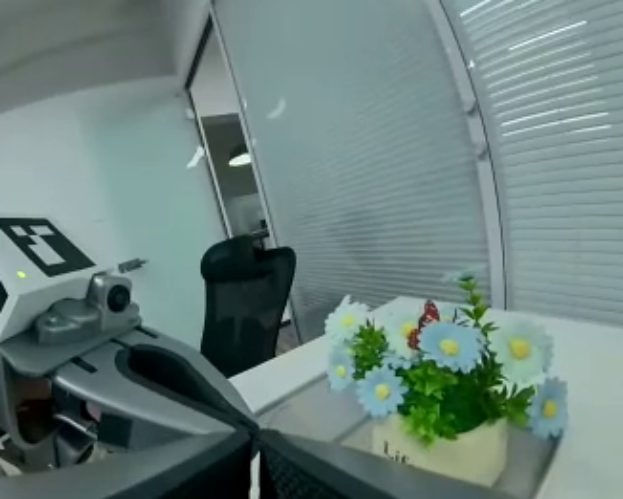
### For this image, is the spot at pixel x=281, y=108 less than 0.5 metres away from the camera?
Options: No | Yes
No

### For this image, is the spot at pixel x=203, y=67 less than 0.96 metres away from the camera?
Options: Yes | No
No

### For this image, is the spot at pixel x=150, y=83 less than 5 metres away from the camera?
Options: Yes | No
Yes

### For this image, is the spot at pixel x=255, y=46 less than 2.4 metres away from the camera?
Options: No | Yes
Yes

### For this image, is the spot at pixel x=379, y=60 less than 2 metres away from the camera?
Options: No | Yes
Yes

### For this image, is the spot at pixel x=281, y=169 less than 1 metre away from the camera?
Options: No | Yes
No

